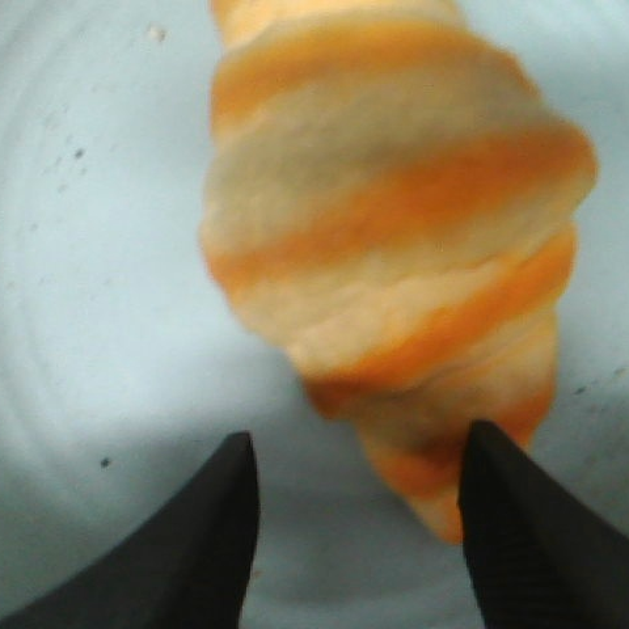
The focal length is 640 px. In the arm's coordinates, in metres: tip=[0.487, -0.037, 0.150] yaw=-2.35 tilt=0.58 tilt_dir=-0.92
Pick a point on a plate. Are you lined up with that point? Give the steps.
Plate: at (100, 367)
Where the gripper would land: (357, 469)
Offset right in the picture ~ -0.057 m
Offset up in the picture ~ 0.024 m
Picture right, in the arm's axes = (cos(yaw), sin(yaw)) = (cos(-2.35), sin(-2.35)) = (-0.703, -0.711)
Picture up, in the arm's axes = (-sin(yaw), cos(yaw)) = (0.711, -0.703)
Move = offset right * picture right + offset up * picture up = -0.057 * (-0.703, -0.711) + 0.024 * (0.711, -0.703) = (0.057, 0.024) m
New position = tip + move = (0.487, -0.037) + (0.057, 0.024) = (0.544, -0.013) m
Length of the move = sqrt(0.057**2 + 0.024**2) = 0.062 m
Lined up (within 0.02 m)? 0.062 >= 0.02, so no
